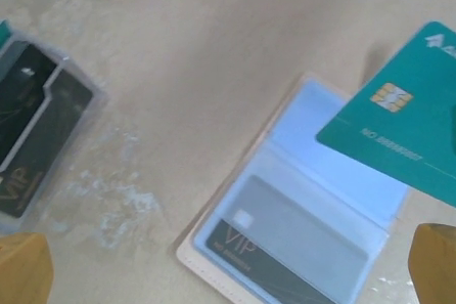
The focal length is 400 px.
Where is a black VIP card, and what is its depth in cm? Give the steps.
Location: (232, 247)
Edges: (266, 290), (284, 266)
Span in the image = √((284 − 266)² + (290 − 266)²) = 30 px
True span ≈ 1.7 cm
Distance = focal length × true span ÷ span in the image = 400 × 1.7 ÷ 30 = 22.7 cm
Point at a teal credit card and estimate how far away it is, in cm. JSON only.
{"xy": [421, 124], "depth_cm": 13.3}
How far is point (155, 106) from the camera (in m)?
0.281
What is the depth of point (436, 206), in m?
0.265
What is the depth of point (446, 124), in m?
0.132
